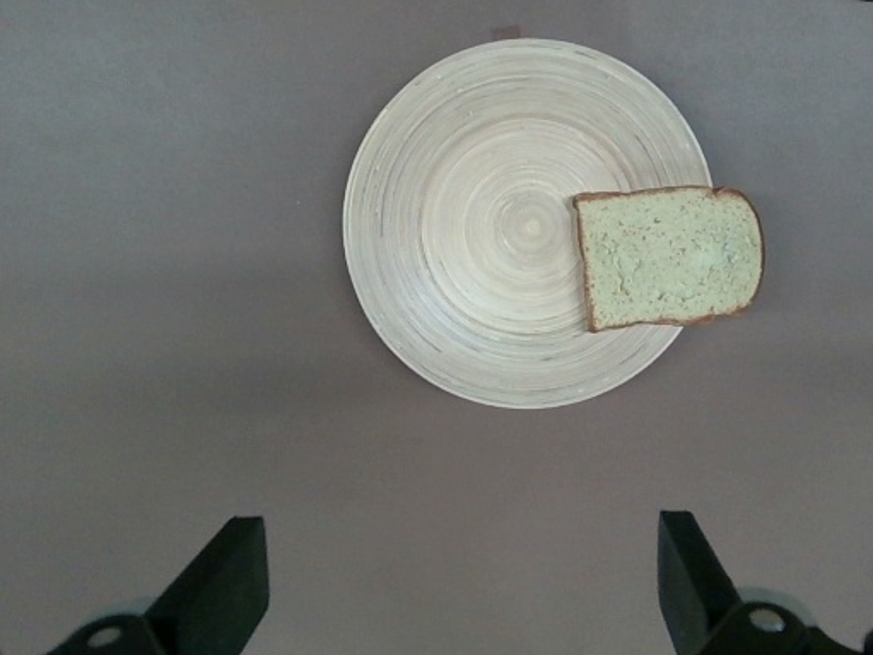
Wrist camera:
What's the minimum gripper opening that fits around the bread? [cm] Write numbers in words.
fourteen centimetres
